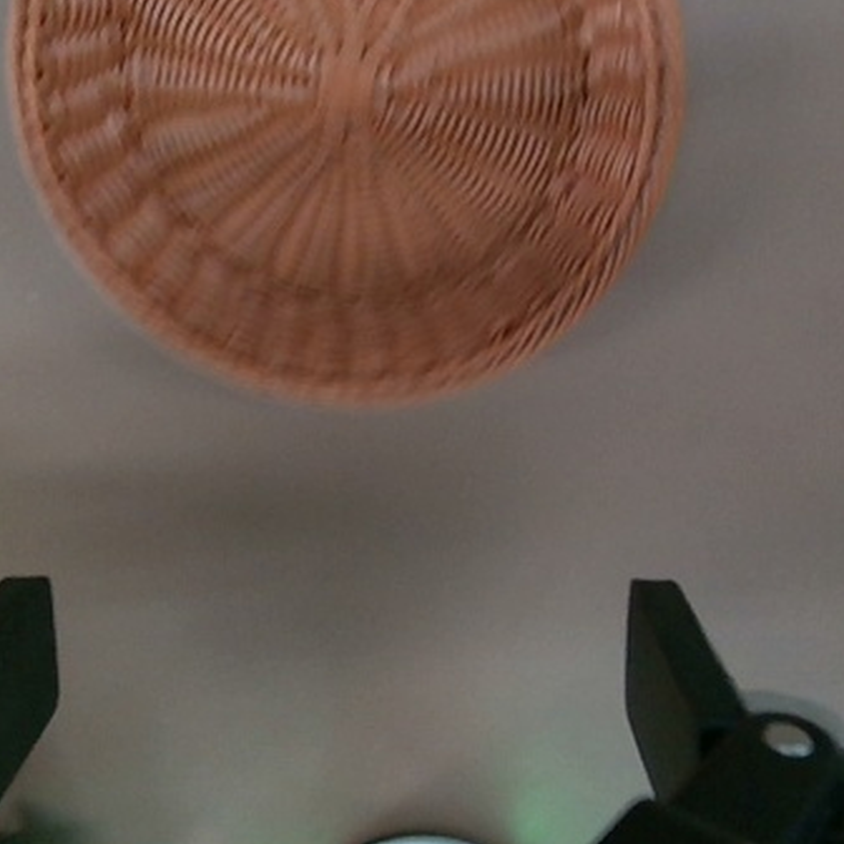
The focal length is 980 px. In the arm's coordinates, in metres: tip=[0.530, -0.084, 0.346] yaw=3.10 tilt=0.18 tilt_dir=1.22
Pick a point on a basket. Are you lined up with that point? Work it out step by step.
Basket: pixel (350, 23)
Where the gripper would land: (428, 165)
Gap right in the picture ≈ -0.036 m
Gap up in the picture ≈ 0.068 m
Picture right, in the arm's axes = (cos(yaw), sin(yaw)) = (cos(3.10), sin(3.10)) = (-0.999, 0.042)
Picture up, in the arm's axes = (-sin(yaw), cos(yaw)) = (-0.042, -0.999)
Move = gap right * picture right + gap up * picture up = -0.036 * (-0.999, 0.042) + 0.068 * (-0.042, -0.999) = (0.033, -0.069) m
Goal = tip + move = (0.530, -0.084) + (0.033, -0.069) = (0.563, -0.153) m
Distance to move = sqrt(0.033^2 + (-0.069)^2) = 0.076 m
Lined up (within 0.02 m)? 0.076 >= 0.02, so no
